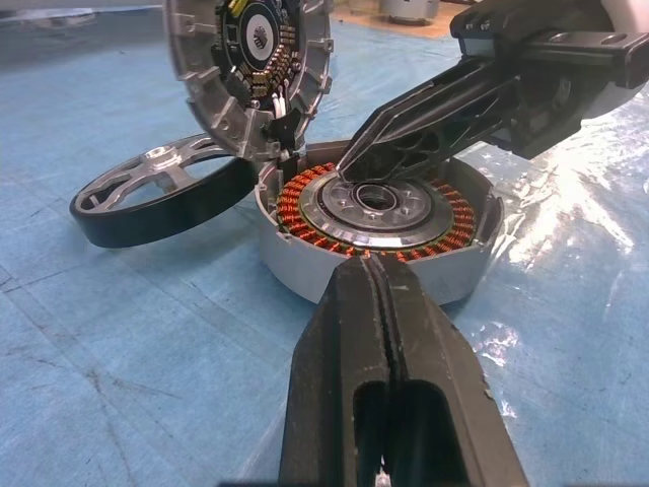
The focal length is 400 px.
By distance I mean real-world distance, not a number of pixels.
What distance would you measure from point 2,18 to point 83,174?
485 mm

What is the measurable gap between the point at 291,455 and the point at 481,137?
143 mm

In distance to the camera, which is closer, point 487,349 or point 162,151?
point 487,349

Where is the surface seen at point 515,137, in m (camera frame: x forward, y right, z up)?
(0.165, 0.079, 0.046)

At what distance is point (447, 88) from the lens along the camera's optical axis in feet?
0.501

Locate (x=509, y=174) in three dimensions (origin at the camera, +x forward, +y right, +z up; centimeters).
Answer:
(24.5, 11.4, 4.6)

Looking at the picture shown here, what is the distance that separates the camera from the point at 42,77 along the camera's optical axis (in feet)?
1.179

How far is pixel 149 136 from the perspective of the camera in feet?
0.870

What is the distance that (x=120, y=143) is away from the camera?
256mm

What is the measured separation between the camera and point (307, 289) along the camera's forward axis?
0.141m

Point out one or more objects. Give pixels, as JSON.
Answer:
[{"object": "spoked rotor", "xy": [152, 193]}]

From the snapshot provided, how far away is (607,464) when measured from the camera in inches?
4.35

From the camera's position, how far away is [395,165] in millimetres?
161

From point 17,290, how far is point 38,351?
0.118 ft

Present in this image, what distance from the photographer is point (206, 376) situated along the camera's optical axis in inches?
4.98

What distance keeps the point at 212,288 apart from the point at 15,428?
0.072 metres

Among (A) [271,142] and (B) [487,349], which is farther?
(A) [271,142]

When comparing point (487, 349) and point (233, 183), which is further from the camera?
point (233, 183)
